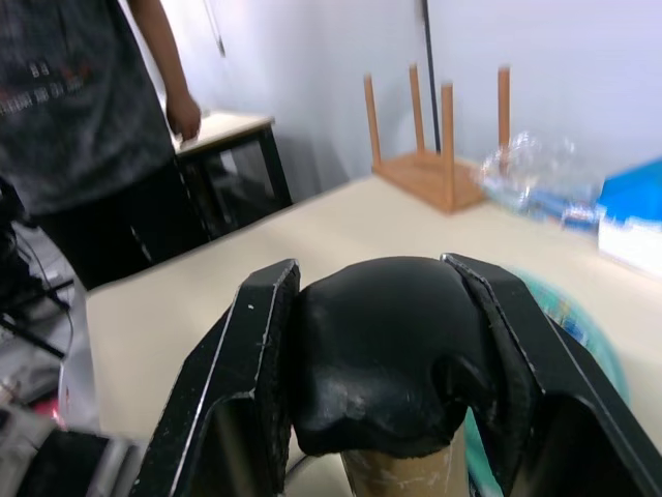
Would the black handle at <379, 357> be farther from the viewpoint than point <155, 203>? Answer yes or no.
No
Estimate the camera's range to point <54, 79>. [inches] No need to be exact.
30 inches from the camera.
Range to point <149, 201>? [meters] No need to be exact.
0.93 meters, roughly.
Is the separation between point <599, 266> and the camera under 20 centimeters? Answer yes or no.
No
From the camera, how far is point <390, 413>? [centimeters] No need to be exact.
Looks like 6 centimeters.
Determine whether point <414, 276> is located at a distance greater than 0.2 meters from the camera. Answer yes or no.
No
